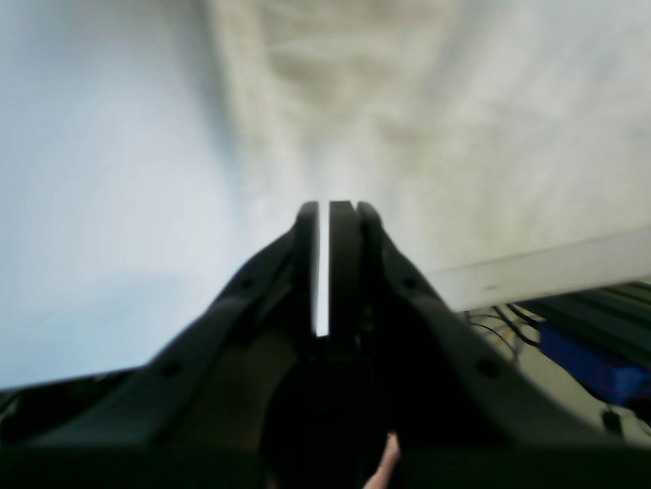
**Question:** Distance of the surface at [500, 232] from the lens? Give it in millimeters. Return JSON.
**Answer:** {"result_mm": 187}

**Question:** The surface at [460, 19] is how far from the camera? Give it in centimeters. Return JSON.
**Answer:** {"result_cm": 17.2}

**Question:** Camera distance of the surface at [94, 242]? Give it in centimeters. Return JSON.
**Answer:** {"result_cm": 17.1}

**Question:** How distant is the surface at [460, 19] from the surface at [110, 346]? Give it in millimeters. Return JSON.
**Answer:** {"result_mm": 227}

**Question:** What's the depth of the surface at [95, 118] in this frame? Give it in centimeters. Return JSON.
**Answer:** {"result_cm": 16.4}

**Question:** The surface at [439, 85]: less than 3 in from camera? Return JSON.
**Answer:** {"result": false}

